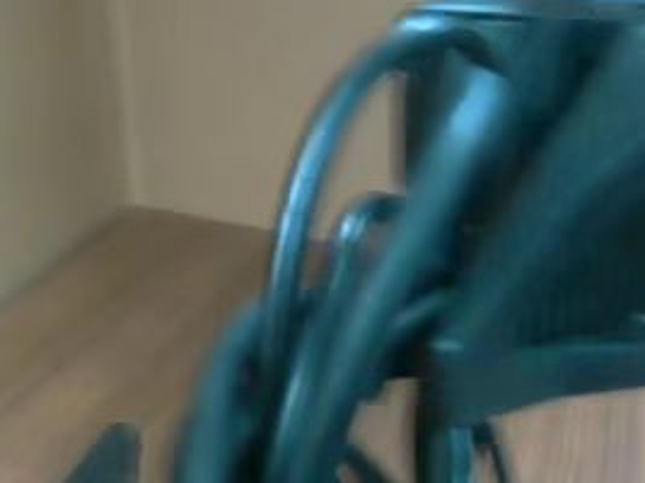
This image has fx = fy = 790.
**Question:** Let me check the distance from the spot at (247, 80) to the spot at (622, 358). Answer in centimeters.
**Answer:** Roughly 81.2 cm.

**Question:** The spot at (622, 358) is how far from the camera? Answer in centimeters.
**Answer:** Roughly 13.7 cm.

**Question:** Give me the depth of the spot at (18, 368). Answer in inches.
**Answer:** Roughly 28.9 in.

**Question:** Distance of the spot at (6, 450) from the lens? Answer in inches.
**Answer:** Roughly 25.1 in.

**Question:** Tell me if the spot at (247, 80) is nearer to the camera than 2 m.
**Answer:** Yes.

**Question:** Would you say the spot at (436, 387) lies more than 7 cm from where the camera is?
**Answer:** Yes.

